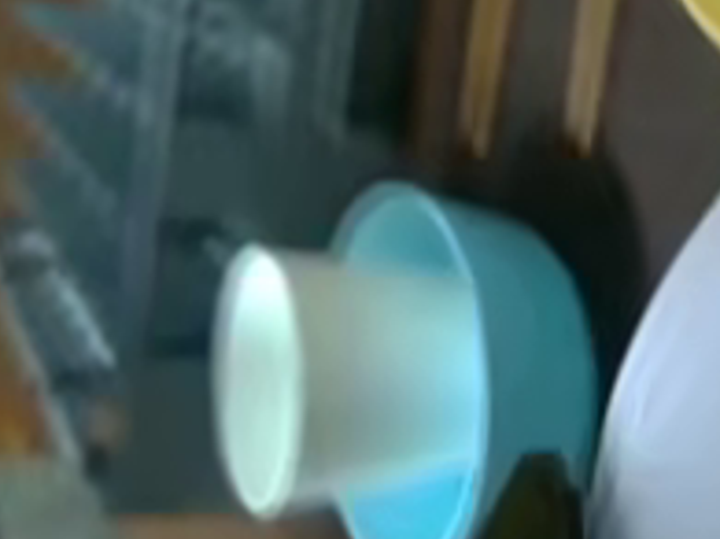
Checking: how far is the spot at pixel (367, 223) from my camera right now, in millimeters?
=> 398 mm
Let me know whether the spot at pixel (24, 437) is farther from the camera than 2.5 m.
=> nope
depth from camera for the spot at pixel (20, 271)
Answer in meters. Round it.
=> 0.80 m
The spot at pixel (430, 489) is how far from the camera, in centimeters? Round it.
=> 43 cm
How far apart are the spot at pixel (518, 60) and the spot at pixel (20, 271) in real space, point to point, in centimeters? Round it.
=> 48 cm
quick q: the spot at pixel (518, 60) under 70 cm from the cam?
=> yep
